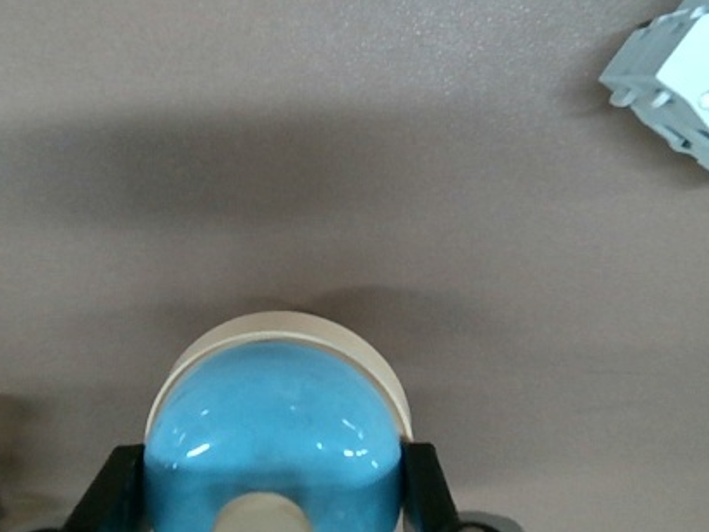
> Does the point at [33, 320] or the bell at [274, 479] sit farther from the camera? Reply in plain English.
Probably the point at [33, 320].
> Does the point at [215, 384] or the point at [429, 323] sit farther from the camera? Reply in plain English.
Probably the point at [429, 323].
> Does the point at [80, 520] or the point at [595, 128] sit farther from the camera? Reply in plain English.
Probably the point at [595, 128].
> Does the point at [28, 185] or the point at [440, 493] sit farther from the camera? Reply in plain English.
Probably the point at [28, 185].
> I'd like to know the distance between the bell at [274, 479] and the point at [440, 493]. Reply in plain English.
Roughly 0.03 metres.
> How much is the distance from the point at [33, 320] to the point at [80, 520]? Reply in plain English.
Roughly 0.08 metres in a straight line.
